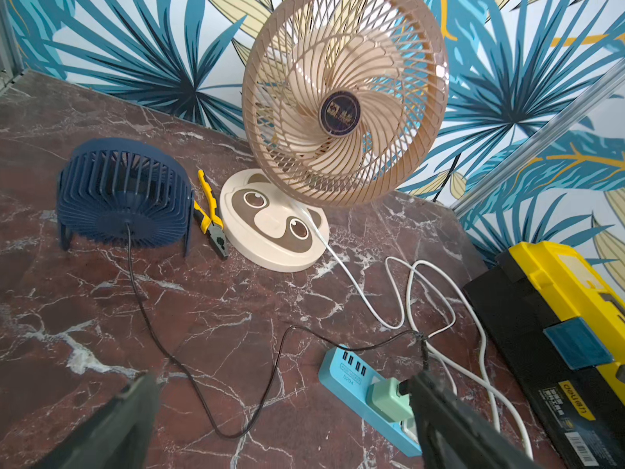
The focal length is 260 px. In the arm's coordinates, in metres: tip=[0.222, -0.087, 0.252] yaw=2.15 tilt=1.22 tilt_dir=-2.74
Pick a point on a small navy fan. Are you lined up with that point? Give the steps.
Small navy fan: pixel (123, 186)
Where the gripper would land if lowered vertically: (178, 441)
Offset right in the picture ~ -0.114 m
Offset up in the picture ~ 0.176 m
Picture right, in the arm's axes = (cos(yaw), sin(yaw)) = (cos(2.15), sin(2.15)) = (-0.547, 0.837)
Picture up, in the arm's axes = (-sin(yaw), cos(yaw)) = (-0.837, -0.547)
Move = offset right * picture right + offset up * picture up = -0.114 * (-0.547, 0.837) + 0.176 * (-0.837, -0.547) = (-0.085, -0.192) m
New position = tip + move = (0.222, -0.087) + (-0.085, -0.192) = (0.137, -0.279) m
Length of the move = sqrt((-0.085)**2 + (-0.192)**2) = 0.210 m
Lined up (within 0.02 m)? 0.210 >= 0.02, so no
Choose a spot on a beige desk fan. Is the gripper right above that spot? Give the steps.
Beige desk fan: pixel (344, 85)
Where the gripper would land if lowered vertically: (178, 441)
Offset right in the picture ~ 0.069 m
Offset up in the picture ~ 0.280 m
Picture right, in the arm's axes = (cos(yaw), sin(yaw)) = (cos(2.15), sin(2.15)) = (-0.547, 0.837)
Picture up, in the arm's axes = (-sin(yaw), cos(yaw)) = (-0.837, -0.547)
Move = offset right * picture right + offset up * picture up = 0.069 * (-0.547, 0.837) + 0.280 * (-0.837, -0.547) = (-0.272, -0.095) m
New position = tip + move = (0.222, -0.087) + (-0.272, -0.095) = (-0.050, -0.182) m
Length of the move = sqrt((-0.272)**2 + (-0.095)**2) = 0.288 m
Lined up (within 0.02 m)? 0.288 >= 0.02, so no
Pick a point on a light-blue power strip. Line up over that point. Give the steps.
Light-blue power strip: pixel (347, 375)
Where the gripper would land if lowered vertically: (178, 441)
Offset right in the picture ~ 0.196 m
Offset up in the picture ~ 0.069 m
Picture right, in the arm's axes = (cos(yaw), sin(yaw)) = (cos(2.15), sin(2.15)) = (-0.547, 0.837)
Picture up, in the arm's axes = (-sin(yaw), cos(yaw)) = (-0.837, -0.547)
Move = offset right * picture right + offset up * picture up = 0.196 * (-0.547, 0.837) + 0.069 * (-0.837, -0.547) = (-0.165, 0.126) m
New position = tip + move = (0.222, -0.087) + (-0.165, 0.126) = (0.057, 0.039) m
Length of the move = sqrt((-0.165)**2 + 0.126**2) = 0.208 m
Lined up already (within 0.02 m)? 0.208 >= 0.02, so no
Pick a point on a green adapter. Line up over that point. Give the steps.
Green adapter: pixel (386, 393)
Where the gripper would land if lowered vertically: (178, 441)
Offset right in the picture ~ 0.220 m
Offset up in the picture ~ 0.044 m
Picture right, in the arm's axes = (cos(yaw), sin(yaw)) = (cos(2.15), sin(2.15)) = (-0.547, 0.837)
Picture up, in the arm's axes = (-sin(yaw), cos(yaw)) = (-0.837, -0.547)
Move = offset right * picture right + offset up * picture up = 0.220 * (-0.547, 0.837) + 0.044 * (-0.837, -0.547) = (-0.157, 0.160) m
New position = tip + move = (0.222, -0.087) + (-0.157, 0.160) = (0.065, 0.073) m
Length of the move = sqrt((-0.157)**2 + 0.160**2) = 0.224 m
Lined up already (within 0.02 m)? 0.224 >= 0.02, so no
